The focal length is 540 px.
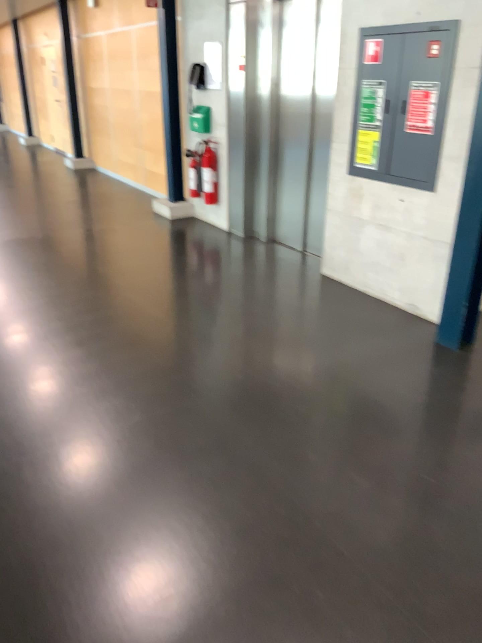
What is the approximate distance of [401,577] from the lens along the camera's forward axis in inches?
69.5

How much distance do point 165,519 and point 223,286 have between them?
2.45 meters

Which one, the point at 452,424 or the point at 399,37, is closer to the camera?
the point at 452,424

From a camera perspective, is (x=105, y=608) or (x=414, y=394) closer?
(x=105, y=608)

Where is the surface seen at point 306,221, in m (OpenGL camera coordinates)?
(0.61, 0.87, -4.98)

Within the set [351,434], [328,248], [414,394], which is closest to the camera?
[351,434]

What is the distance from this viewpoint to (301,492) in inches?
83.7

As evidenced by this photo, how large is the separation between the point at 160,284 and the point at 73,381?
60.4 inches

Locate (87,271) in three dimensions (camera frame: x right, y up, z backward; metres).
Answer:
(-1.30, 0.37, -4.60)

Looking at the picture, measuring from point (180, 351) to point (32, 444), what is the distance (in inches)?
41.9

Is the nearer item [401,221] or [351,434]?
[351,434]

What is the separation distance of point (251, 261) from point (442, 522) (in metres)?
3.17

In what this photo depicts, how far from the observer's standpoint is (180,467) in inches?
88.9

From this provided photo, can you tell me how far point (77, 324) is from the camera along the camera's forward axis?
358 cm

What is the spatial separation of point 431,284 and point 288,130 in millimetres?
2193

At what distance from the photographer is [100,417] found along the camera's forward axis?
259cm

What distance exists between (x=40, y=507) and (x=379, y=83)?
3204mm

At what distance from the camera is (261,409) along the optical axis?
8.74ft

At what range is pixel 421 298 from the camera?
11.9ft

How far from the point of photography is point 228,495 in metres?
2.11

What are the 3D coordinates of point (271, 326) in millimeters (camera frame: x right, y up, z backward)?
(206, -80, -3553)

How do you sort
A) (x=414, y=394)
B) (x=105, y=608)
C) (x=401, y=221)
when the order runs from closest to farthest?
(x=105, y=608), (x=414, y=394), (x=401, y=221)

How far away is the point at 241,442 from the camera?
242cm
